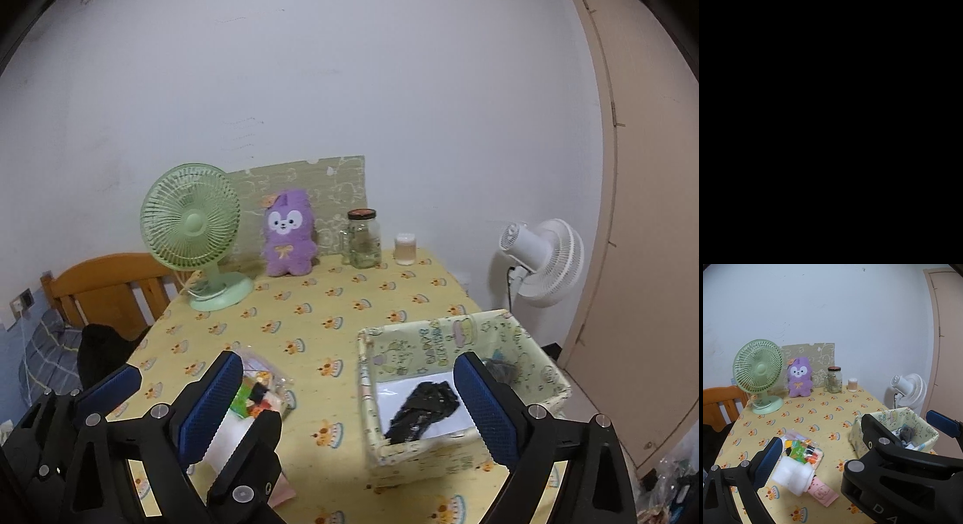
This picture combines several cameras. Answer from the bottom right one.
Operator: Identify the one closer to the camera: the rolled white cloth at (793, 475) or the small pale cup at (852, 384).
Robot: rolled white cloth
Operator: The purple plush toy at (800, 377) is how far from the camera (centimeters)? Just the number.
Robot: 63.2
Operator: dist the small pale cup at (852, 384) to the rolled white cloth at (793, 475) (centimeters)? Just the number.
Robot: 58.3
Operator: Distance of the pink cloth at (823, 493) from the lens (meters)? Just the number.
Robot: 0.194
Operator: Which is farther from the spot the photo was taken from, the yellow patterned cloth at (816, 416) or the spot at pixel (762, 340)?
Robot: yellow patterned cloth at (816, 416)
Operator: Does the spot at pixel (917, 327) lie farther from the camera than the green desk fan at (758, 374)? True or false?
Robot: true
